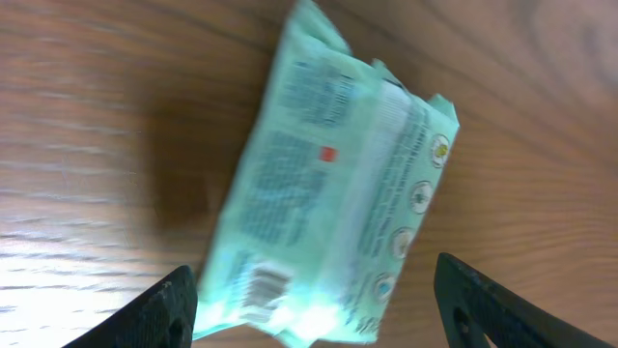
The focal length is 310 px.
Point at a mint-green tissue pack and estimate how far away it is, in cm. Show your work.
Location: (338, 184)
Opposite edges: (239, 165), (419, 227)
Size in pixels = sqrt((419 - 239)**2 + (227 - 165)**2) = 190 px
Real size ~ 7.5 cm
Depth = focal length * real size / size in pixels = 310 * 7.5 / 190 = 12.2 cm
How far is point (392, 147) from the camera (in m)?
0.115
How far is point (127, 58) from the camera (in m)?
0.105
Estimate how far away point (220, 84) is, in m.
0.119
